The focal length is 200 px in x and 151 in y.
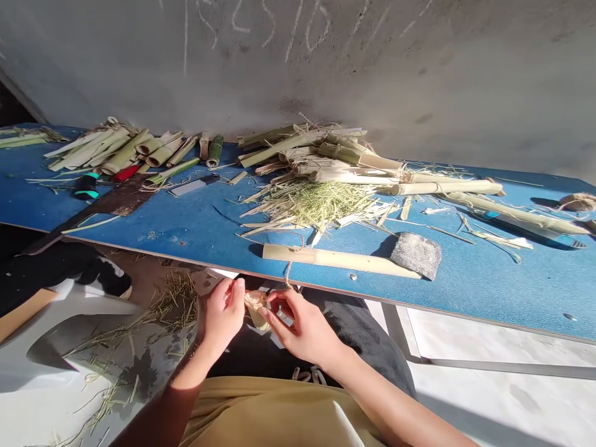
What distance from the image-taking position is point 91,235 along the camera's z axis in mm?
283

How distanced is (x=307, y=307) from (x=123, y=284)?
1.076 m

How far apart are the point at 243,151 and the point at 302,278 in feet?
1.862

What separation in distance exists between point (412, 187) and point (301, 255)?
360 millimetres

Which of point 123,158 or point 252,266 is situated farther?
point 123,158

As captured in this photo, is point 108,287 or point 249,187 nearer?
point 249,187

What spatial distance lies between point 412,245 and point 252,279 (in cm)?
37.4

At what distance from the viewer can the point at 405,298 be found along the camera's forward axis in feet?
1.033

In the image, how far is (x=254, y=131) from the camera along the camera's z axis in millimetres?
654

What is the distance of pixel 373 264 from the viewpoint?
1.110 feet

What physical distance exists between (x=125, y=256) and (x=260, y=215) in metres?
1.262

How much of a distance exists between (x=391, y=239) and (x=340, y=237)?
0.328 feet

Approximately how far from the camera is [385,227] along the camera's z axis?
436 millimetres

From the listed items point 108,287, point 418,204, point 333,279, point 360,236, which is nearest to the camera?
point 333,279

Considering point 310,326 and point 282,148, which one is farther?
point 282,148

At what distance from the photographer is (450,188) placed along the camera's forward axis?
534 mm

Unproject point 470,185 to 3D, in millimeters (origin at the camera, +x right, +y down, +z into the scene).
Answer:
(381, -115, 539)

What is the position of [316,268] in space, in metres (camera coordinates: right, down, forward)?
(0.027, 0.096, 0.324)

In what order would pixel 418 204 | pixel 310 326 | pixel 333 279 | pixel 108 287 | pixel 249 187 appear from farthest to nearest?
pixel 108 287
pixel 418 204
pixel 249 187
pixel 333 279
pixel 310 326

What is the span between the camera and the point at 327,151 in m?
0.530

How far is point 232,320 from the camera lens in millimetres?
269

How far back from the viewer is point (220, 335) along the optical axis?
0.258 metres

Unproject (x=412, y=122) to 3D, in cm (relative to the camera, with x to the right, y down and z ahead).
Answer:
(31.2, -37.4, 63.1)
